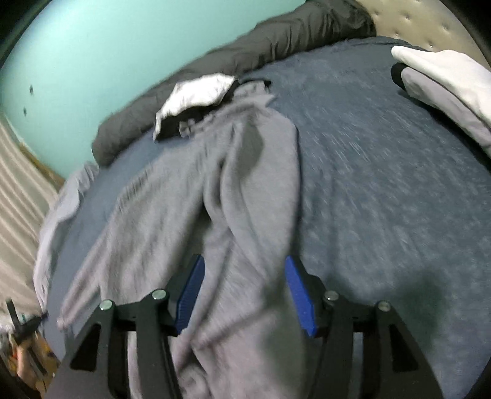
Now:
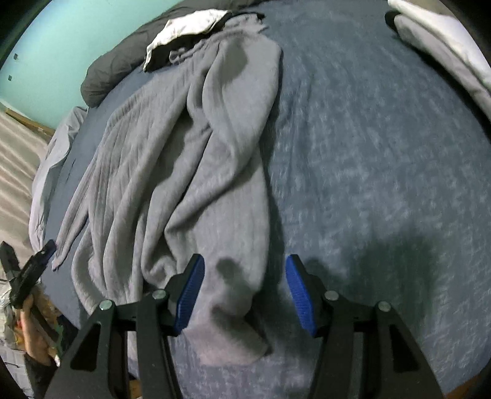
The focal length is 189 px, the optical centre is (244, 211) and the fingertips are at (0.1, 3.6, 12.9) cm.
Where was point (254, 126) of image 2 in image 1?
[282, 239]
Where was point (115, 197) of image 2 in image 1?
[130, 288]
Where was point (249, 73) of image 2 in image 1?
[268, 163]
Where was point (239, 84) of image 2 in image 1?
[259, 179]
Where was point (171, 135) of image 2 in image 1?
[190, 239]
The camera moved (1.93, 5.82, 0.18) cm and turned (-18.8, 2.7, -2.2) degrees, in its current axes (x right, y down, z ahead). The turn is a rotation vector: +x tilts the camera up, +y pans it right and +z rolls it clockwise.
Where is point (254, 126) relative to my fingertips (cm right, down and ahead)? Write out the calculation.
Match in image 1: (282, 239)
Lens distortion: too large to triangulate
Depth ≈ 18.8 cm
Right of the camera ≈ 1.0 cm
Down from the camera ≈ -9.1 cm
Offset = (right, down, depth) − fingertips = (1.0, -9.1, 18.8) − (0.1, 3.6, 12.9) = (0.9, -12.7, 5.9) cm
Would closing now pinch that exact spot? no
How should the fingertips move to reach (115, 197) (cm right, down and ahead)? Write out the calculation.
Match in image 1: (130, 288)
Lens distortion: too large to triangulate
Depth ≈ 25.5 cm
Right of the camera ≈ -21.1 cm
Down from the camera ≈ -2.4 cm
Offset = (right, down, depth) − fingertips = (-21.1, -2.4, 25.5) − (0.1, 3.6, 12.9) = (-21.2, -6.0, 12.6) cm
Would closing now pinch that exact spot? no
